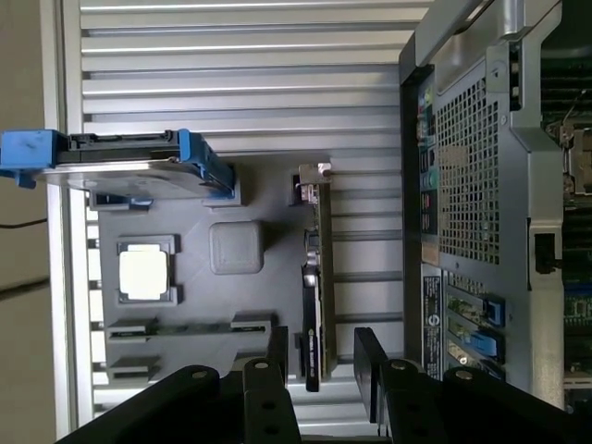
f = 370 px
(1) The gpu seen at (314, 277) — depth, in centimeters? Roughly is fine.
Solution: 27 cm
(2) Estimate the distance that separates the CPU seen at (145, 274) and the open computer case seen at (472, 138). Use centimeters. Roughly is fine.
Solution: 28 cm
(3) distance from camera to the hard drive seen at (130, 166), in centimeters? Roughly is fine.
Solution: 19 cm
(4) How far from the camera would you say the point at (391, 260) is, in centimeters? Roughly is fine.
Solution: 35 cm
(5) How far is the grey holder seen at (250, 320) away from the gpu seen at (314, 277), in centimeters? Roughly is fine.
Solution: 9 cm
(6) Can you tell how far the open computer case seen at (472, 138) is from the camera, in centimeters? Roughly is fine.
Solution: 23 cm
